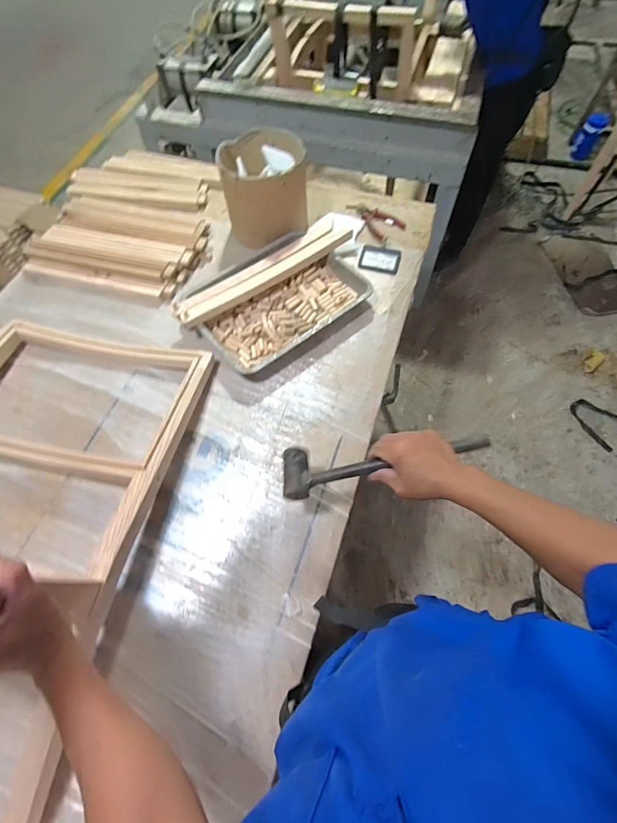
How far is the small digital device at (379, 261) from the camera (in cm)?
100.2
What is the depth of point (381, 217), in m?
1.056
